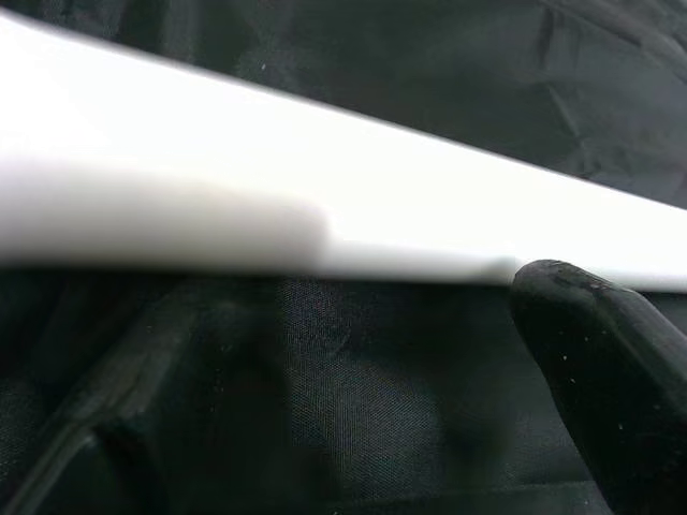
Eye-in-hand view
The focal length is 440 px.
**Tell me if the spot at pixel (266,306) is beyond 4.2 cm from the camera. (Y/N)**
Y

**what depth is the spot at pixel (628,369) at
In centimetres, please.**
Close to 6.3 cm.

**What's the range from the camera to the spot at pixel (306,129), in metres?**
The depth is 0.080 m.

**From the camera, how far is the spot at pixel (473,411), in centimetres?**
Around 11.5 cm.

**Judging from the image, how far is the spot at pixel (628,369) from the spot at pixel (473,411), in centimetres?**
I get 5.8 cm.

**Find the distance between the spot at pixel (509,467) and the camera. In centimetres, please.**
Roughly 11.5 cm from the viewpoint.

